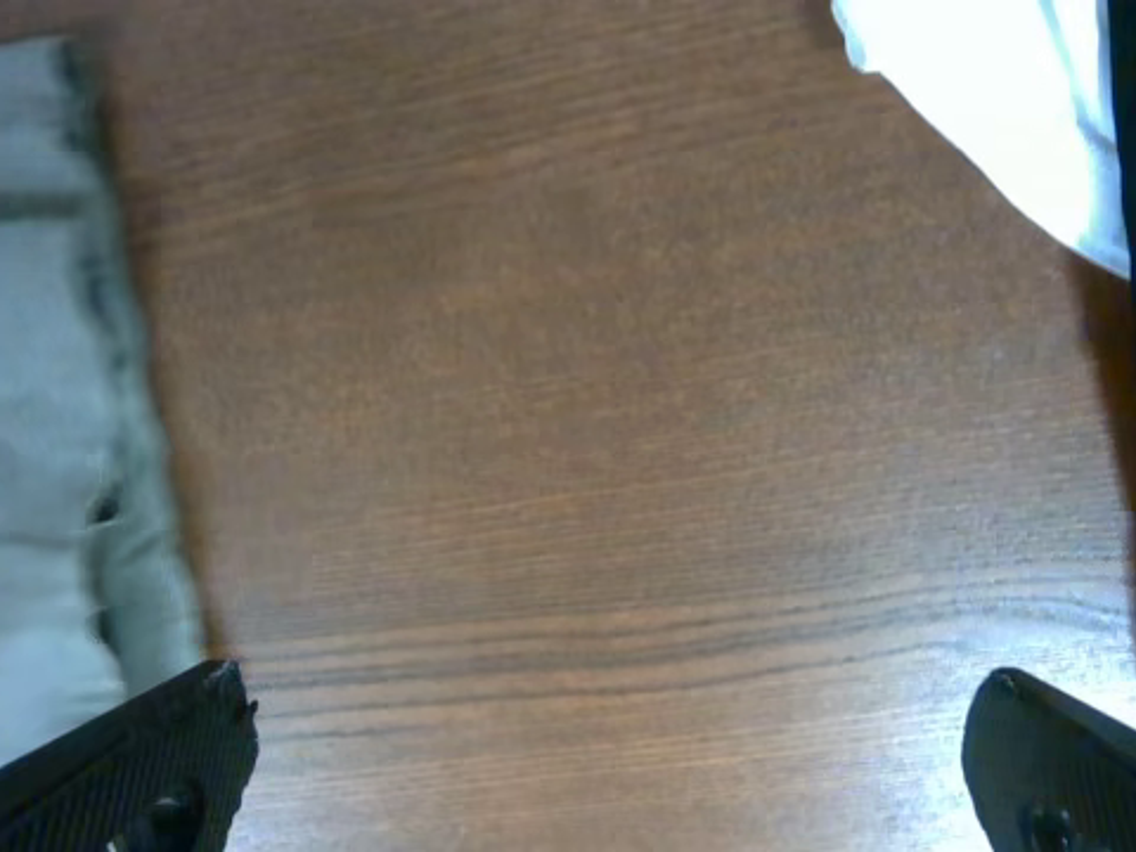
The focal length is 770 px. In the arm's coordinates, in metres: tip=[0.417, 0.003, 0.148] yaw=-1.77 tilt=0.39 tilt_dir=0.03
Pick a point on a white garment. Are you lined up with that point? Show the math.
White garment: at (997, 62)
Going straight down, the gripper lands at: (654, 504)
Error right in the image ~ 0.101 m
Error up in the image ~ 0.136 m
Image right, in the arm's axes = (cos(yaw), sin(yaw)) = (cos(-1.77), sin(-1.77)) = (-0.198, -0.980)
Image up, in the arm's axes = (-sin(yaw), cos(yaw)) = (0.980, -0.198)
Move = error right * image right + error up * image up = 0.101 * (-0.198, -0.980) + 0.136 * (0.980, -0.198) = (0.113, -0.126) m
Target = tip + move = (0.417, 0.003) + (0.113, -0.126) = (0.530, -0.123) m
Distance to move = sqrt(0.113**2 + (-0.126)**2) = 0.169 m
Lined up (within 0.02 m)? 0.169 >= 0.02, so no
